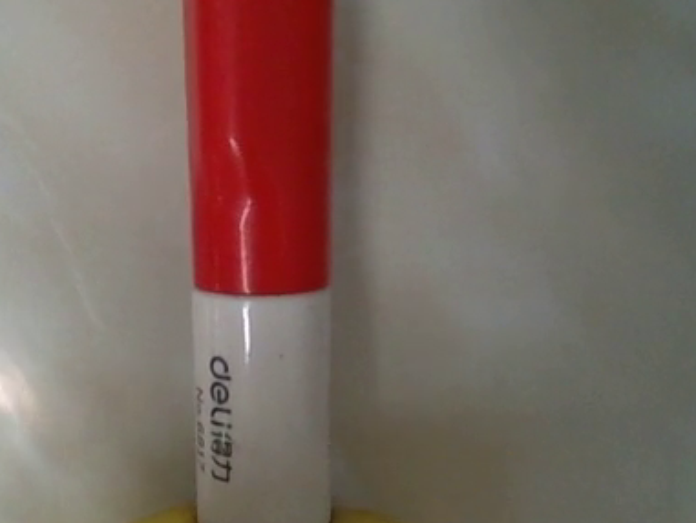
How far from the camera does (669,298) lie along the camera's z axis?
0.097 meters

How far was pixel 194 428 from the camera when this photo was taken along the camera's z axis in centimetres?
9.0

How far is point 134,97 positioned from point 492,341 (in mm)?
54

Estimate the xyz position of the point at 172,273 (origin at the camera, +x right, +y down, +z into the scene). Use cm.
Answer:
(-2.2, 0.1, 8.7)

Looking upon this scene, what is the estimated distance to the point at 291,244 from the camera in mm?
75

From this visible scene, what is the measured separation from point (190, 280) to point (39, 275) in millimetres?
19

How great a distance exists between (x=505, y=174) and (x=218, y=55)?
0.039 metres

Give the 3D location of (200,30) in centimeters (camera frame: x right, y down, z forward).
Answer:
(-1.5, -2.4, 7.2)

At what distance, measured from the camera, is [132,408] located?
0.088 metres

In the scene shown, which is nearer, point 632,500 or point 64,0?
point 64,0

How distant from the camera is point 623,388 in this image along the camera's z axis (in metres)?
0.098

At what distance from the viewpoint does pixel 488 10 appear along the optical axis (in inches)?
3.47

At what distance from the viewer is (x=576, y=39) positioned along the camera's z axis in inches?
3.55

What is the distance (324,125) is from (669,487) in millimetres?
68

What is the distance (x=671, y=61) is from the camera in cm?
9.2

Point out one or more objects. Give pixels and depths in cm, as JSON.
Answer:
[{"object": "white marker", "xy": [258, 289], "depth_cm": 7.4}]
